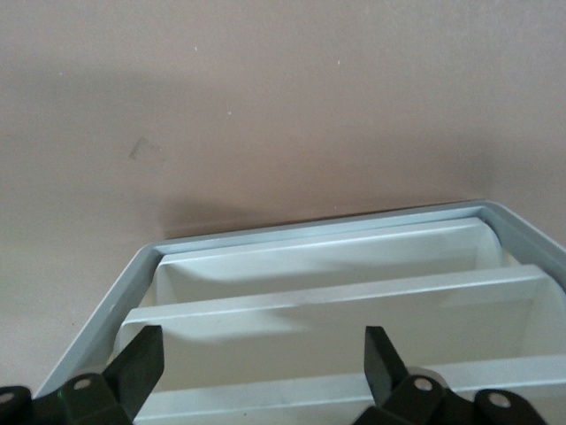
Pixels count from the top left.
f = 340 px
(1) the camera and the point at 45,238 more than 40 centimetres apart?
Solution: no
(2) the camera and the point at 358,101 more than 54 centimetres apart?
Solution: no
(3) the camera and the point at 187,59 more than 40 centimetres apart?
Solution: no
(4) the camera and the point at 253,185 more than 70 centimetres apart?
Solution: no
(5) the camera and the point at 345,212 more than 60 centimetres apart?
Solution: no
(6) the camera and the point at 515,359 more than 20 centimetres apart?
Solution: no
